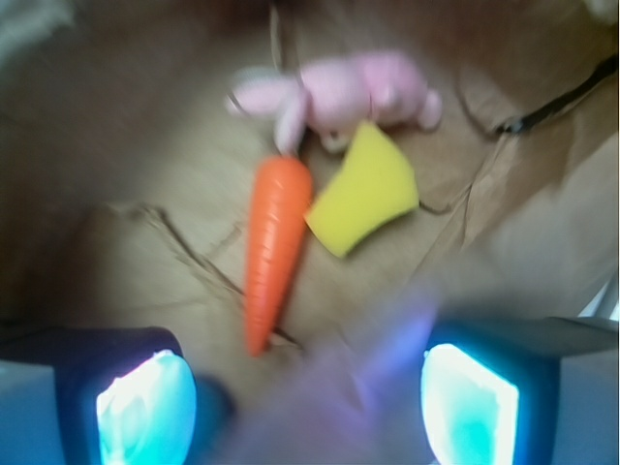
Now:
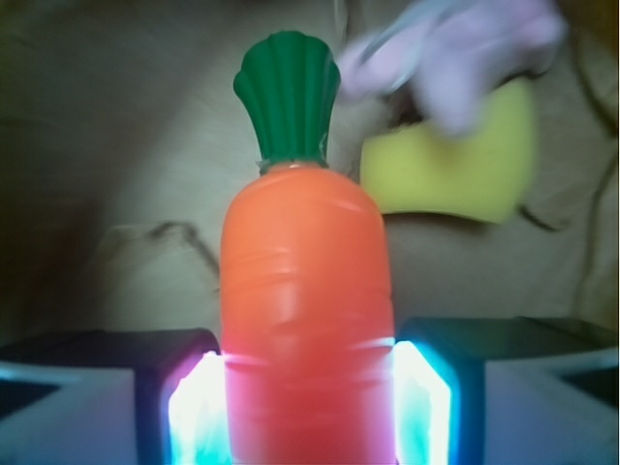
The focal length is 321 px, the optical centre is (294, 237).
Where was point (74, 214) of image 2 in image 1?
[70, 197]
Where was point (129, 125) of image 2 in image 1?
[117, 129]
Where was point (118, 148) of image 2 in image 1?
[108, 147]
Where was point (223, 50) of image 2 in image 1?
[191, 75]
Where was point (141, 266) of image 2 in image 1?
[123, 239]
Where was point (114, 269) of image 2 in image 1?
[101, 241]
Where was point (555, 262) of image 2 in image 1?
[437, 236]
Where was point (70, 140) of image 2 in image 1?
[71, 139]
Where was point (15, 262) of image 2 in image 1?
[21, 232]
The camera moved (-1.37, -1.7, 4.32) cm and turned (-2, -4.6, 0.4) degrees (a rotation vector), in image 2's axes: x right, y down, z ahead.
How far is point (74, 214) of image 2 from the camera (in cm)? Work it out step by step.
Same point in image 1: (70, 197)
Lens distortion: too large to triangulate
Estimated depth ≈ 12.8 cm
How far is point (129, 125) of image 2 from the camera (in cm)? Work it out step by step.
Same point in image 1: (117, 129)
Lens distortion: too large to triangulate
Estimated depth ≈ 13.0 cm
